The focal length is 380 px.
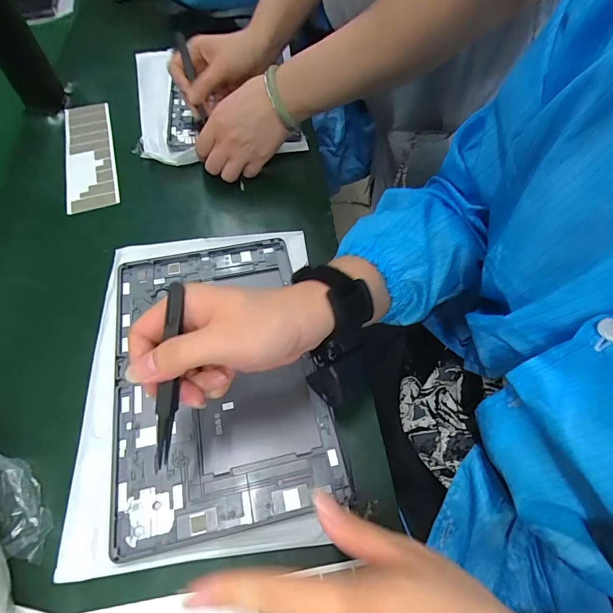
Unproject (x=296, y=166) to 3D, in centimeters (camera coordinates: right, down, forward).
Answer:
(-1.3, -17.7, 48.2)

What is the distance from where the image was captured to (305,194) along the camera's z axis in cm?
46.9

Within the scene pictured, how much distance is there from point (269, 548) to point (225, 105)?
0.404m

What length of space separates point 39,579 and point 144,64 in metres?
0.671

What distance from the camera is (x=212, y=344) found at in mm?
219

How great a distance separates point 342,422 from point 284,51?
0.484 metres

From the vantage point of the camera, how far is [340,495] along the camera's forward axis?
27.4 centimetres

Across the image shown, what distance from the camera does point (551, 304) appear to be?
0.211 metres

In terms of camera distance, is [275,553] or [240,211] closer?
[275,553]

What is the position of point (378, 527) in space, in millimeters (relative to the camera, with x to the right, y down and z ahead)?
(40, 121, 209)

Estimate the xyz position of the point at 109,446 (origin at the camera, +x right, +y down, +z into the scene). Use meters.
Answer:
(-0.151, 0.107, 0.292)

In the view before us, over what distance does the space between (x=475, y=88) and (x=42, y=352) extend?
51.6 centimetres

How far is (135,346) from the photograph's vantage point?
23.4cm

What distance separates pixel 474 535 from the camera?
0.335 metres

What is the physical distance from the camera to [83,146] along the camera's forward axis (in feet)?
1.660

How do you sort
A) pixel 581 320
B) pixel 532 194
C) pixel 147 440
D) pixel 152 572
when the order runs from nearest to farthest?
1. pixel 581 320
2. pixel 532 194
3. pixel 152 572
4. pixel 147 440

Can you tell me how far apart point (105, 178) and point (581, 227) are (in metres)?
0.489

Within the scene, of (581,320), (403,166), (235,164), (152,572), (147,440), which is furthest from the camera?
(403,166)

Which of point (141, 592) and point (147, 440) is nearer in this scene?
point (141, 592)

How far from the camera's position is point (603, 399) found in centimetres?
19.4

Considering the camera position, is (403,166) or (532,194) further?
(403,166)

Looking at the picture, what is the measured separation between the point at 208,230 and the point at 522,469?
358 mm

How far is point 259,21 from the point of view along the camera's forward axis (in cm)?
44.6
